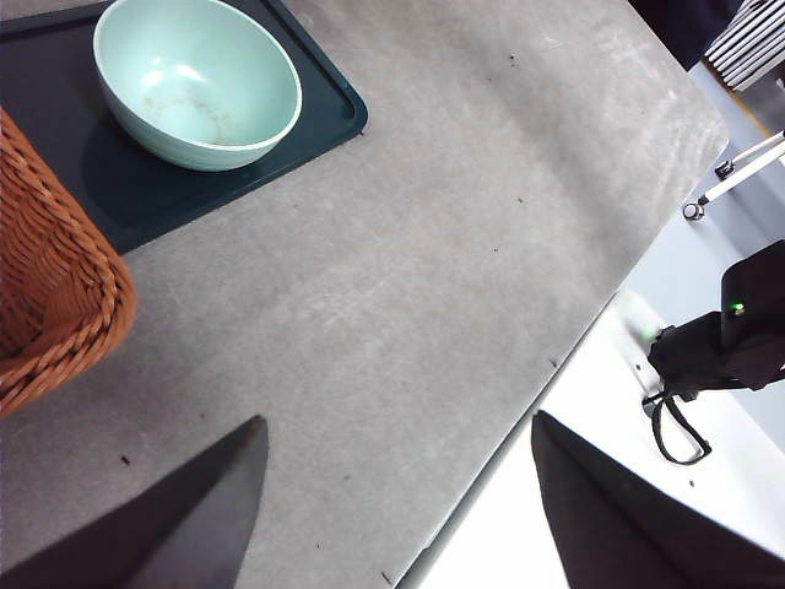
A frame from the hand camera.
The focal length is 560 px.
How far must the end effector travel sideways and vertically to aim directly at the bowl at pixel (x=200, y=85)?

14.5 cm left; 7.2 cm up

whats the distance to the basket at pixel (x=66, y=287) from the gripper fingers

21.7 cm

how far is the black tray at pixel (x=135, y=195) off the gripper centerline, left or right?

16.4 cm left

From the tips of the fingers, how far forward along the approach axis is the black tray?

23.8 cm

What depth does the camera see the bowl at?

40.0 cm

